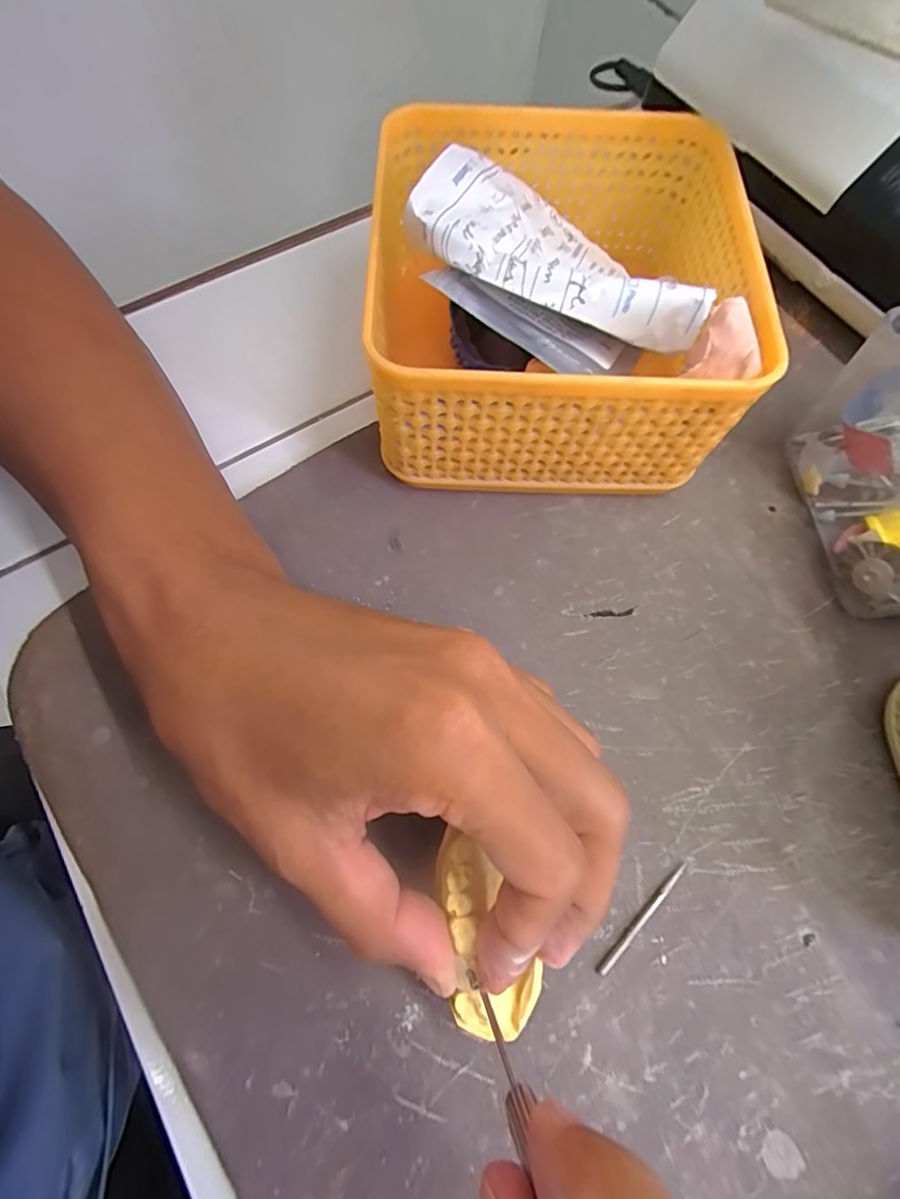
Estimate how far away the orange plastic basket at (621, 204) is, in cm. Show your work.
Edges: (362, 318), (782, 321)
Physical size across the view ≈ 16.3 cm
Apparent size = sqrt((782 - 362)^2 + (321 - 318)^2) = 420 px
Focal length ≈ 500 px
Depth = focal length * physical size / apparent size = 500 * 16.3 / 420 = 19.4 cm
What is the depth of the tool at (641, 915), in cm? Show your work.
Edges: (686, 862), (597, 975)
Physical size across the view ≈ 4.5 cm
Apparent size = sqrt((686 - 597)^2 + (975 - 862)^2) = 144 px
Depth = focal length * physical size / apparent size = 500 * 4.5 / 144 = 15.6 cm
